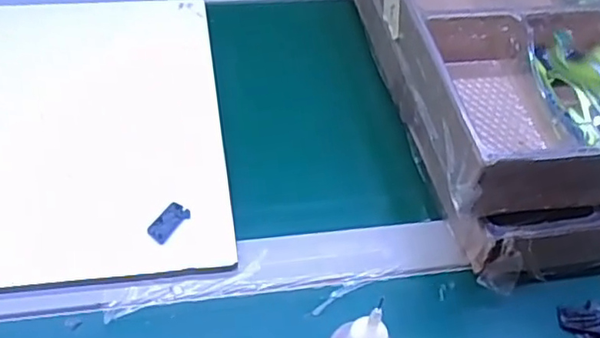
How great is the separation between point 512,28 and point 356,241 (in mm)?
209

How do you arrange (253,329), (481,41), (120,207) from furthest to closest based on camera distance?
(481,41) > (120,207) > (253,329)

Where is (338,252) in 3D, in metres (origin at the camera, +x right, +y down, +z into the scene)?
(0.028, 0.061, 0.452)

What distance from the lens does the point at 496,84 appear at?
19.77 inches

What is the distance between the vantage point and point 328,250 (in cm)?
45.2

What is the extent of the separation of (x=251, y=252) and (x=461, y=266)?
0.493 feet

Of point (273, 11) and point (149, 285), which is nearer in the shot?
point (149, 285)

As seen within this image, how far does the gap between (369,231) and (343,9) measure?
28.5 cm

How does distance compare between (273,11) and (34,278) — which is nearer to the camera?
(34,278)

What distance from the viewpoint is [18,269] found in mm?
413

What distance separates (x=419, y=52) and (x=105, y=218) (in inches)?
10.36

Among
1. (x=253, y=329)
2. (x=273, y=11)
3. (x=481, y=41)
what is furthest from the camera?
(x=273, y=11)

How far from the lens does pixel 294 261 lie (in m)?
0.441

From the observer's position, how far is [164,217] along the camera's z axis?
44.1 centimetres

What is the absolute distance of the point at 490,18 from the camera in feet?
1.600

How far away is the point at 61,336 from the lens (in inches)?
15.23

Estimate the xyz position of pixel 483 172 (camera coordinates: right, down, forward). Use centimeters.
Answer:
(11.5, 0.2, 39.0)

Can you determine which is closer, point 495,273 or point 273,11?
point 495,273

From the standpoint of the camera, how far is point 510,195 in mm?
412

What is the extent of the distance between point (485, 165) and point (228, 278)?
0.186 metres

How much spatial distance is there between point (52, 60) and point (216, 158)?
0.647 ft

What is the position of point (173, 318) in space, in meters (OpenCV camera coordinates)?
(-0.084, 0.099, 0.404)

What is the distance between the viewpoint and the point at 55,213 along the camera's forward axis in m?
0.437
